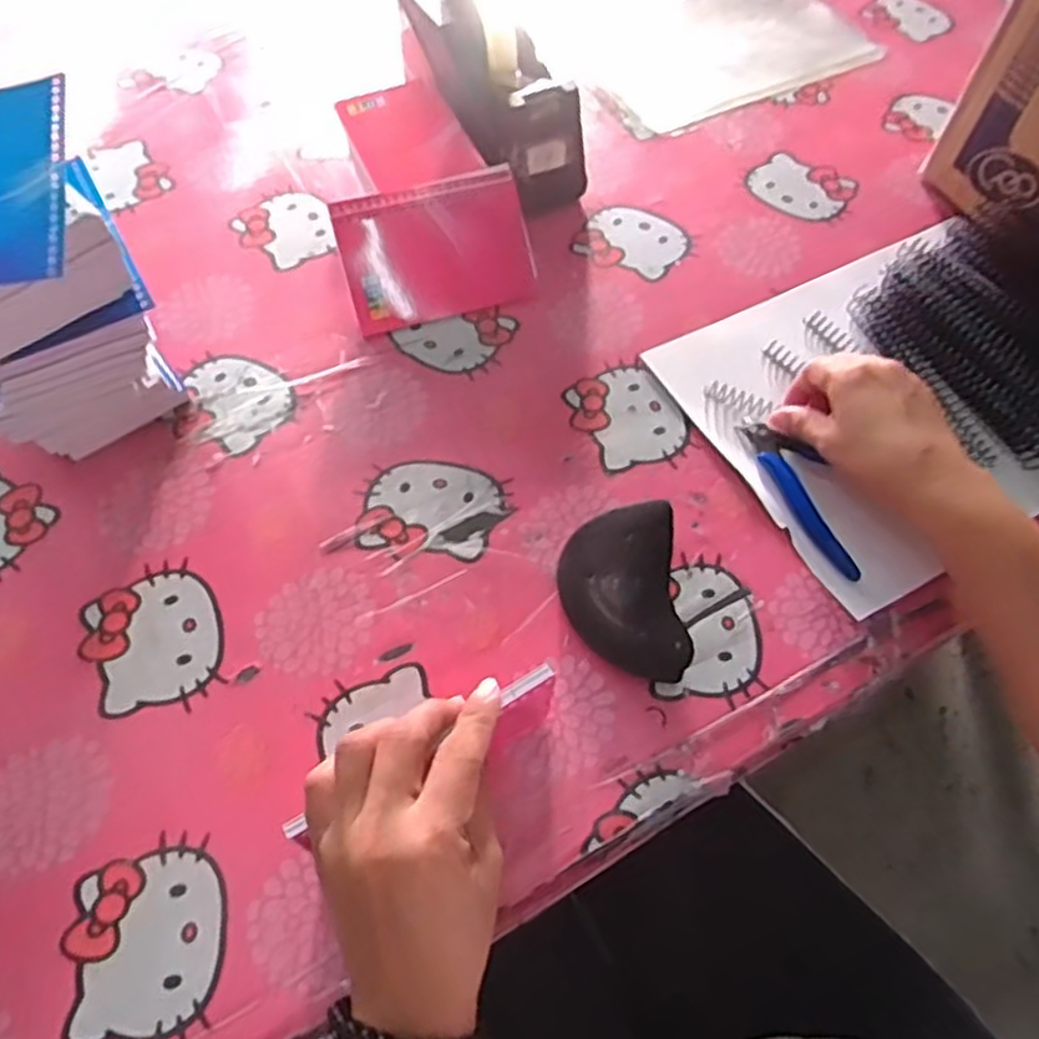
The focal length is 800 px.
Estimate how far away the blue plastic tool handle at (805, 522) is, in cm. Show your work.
Edge pixels: (763, 452), (850, 582)
Actual span ≈ 9.6 cm
Span in pixels = √((850 - 763)² + (582 - 452)²) = 156 px
Distance = focal length × actual span / span in pixels = 800 × 9.6 / 156 = 49.2 cm
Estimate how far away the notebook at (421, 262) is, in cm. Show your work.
Edge pixels: (345, 273), (527, 230)
Actual span ≈ 13.2 cm
Span in pixels = √((527 - 345)² + (273 - 230)²) = 187 px
Distance = focal length × actual span / span in pixels = 800 × 13.2 / 187 = 56.5 cm
